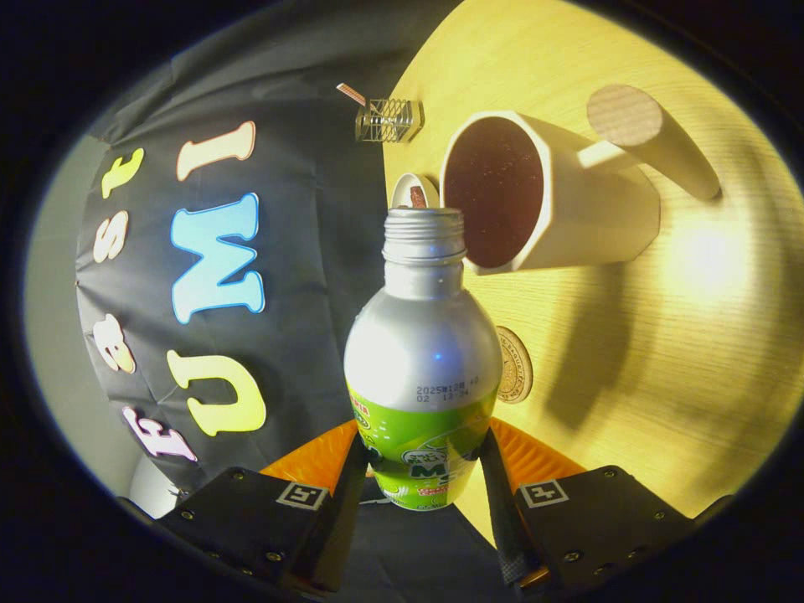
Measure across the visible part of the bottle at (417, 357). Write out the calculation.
True size: about 5.6 cm
Edge pixels: (345, 374), (497, 340)
Size in pixels = sqrt((497 - 345)^2 + (374 - 340)^2) = 156 px
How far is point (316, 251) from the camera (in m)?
0.63
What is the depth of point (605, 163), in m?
0.07
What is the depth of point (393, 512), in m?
0.72
